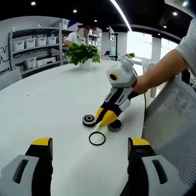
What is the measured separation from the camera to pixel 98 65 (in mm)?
1113

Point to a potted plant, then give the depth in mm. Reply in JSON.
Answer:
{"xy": [82, 53], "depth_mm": 762}

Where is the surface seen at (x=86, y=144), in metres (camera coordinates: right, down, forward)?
(-0.028, 0.120, 0.200)

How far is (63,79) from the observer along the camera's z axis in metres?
0.618

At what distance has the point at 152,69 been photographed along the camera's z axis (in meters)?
0.247

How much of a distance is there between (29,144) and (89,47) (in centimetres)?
91.0

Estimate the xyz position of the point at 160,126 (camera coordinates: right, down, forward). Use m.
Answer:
(0.203, 0.092, 0.215)

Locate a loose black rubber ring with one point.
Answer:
(96, 138)

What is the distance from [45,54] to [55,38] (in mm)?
747

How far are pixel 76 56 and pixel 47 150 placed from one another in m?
0.875

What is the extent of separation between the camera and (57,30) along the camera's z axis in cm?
189.4

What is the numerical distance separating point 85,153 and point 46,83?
23.24 inches

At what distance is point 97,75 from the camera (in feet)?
2.344

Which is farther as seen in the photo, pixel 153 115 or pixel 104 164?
pixel 153 115

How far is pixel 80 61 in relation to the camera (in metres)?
0.817

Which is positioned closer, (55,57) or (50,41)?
(50,41)

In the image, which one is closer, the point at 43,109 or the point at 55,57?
the point at 43,109

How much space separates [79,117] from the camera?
0.284m

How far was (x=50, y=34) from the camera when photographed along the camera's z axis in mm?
1942
